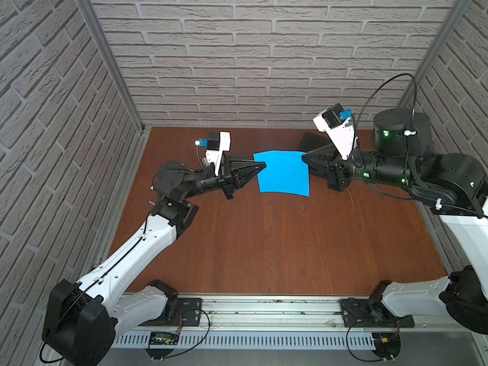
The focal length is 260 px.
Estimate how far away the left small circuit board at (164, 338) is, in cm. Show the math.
True size ~ 8.9 cm
Edges: (149, 338), (179, 338)
Size in the image = 179 - 149 = 30 px
Depth = focal length * true size / size in the image = 260 * 8.9 / 30 = 77.1 cm
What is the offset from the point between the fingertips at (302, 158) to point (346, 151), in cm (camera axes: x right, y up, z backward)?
6.1, 1.5, 8.2
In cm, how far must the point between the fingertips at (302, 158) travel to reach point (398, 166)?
18.8
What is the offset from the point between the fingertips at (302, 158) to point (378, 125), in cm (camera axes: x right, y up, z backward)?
7.7, 5.2, 17.0
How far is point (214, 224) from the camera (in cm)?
93.4
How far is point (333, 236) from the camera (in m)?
0.911
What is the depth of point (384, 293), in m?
0.652
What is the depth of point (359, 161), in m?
0.445
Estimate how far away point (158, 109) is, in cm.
118.8
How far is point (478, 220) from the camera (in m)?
0.346
